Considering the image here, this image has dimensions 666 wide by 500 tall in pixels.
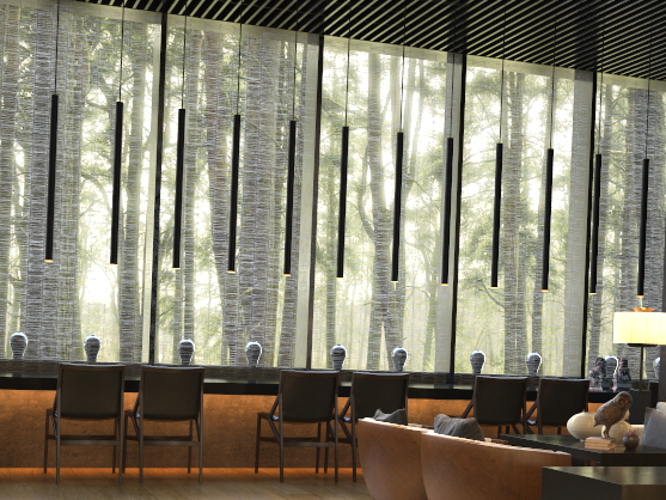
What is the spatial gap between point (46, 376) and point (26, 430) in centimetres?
43

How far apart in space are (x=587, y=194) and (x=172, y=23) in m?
4.54

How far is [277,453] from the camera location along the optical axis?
27.9 ft

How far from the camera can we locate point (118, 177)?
8.25 m

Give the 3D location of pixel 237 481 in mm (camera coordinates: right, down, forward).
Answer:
(-696, 1683, 7569)

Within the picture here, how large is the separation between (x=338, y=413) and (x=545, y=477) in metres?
3.89

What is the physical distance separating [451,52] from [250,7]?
6.75ft

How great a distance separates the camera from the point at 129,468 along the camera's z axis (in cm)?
806

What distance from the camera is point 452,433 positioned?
508 centimetres

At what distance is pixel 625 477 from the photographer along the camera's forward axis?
4318 millimetres

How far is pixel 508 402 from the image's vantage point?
332 inches

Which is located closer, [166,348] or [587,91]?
[587,91]

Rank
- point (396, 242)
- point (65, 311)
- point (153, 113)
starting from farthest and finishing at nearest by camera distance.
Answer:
point (65, 311), point (153, 113), point (396, 242)

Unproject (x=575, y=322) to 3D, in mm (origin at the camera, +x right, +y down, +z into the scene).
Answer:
(2507, 757, 11038)

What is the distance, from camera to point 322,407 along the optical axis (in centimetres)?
790

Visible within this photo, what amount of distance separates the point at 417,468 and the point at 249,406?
301 cm

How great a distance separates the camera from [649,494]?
162 inches

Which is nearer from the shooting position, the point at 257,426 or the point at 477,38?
the point at 257,426

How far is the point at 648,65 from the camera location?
1102cm

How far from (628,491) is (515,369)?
853 inches

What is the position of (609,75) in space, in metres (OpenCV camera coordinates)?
(2.86, -1.79, 11.35)

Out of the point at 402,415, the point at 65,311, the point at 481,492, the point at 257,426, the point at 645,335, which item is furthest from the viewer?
the point at 65,311

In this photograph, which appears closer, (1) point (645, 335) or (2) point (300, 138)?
(1) point (645, 335)
